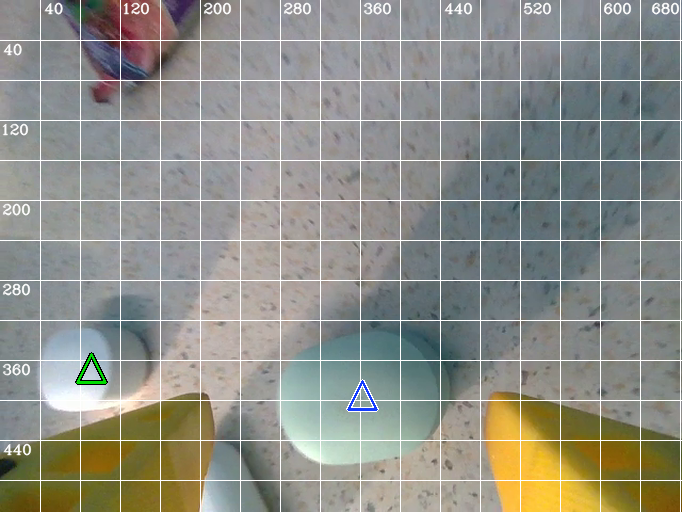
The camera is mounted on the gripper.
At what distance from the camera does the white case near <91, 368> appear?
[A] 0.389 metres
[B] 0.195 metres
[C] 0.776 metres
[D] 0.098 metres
[B] 0.195 metres
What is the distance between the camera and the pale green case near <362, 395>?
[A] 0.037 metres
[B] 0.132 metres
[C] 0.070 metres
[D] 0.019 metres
[B] 0.132 metres
